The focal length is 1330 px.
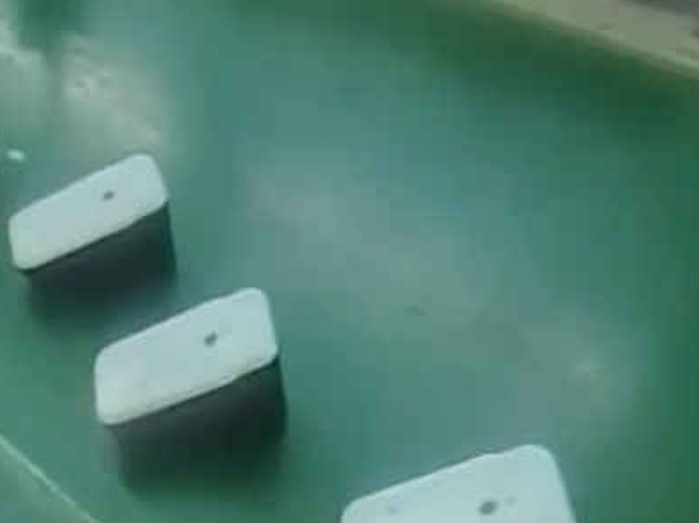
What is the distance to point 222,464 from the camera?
1.616 ft

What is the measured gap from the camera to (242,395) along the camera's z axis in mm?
469

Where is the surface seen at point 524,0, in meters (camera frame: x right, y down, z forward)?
(0.089, -0.133, 0.684)

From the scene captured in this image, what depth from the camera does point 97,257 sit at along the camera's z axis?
0.529 m

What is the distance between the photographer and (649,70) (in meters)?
0.616

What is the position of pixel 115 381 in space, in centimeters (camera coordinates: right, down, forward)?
(-8.3, 4.3, 46.9)

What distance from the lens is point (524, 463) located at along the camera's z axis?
0.401 metres

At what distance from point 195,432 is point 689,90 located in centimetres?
27.6

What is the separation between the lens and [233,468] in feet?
1.621

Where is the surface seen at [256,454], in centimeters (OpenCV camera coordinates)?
(-3.4, 7.1, 49.0)

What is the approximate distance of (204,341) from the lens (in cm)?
46.7

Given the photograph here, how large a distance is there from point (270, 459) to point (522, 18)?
0.951ft

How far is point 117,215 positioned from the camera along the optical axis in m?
0.542

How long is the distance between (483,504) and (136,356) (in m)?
0.142

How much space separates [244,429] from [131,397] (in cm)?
4.6

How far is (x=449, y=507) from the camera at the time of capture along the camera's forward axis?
405mm
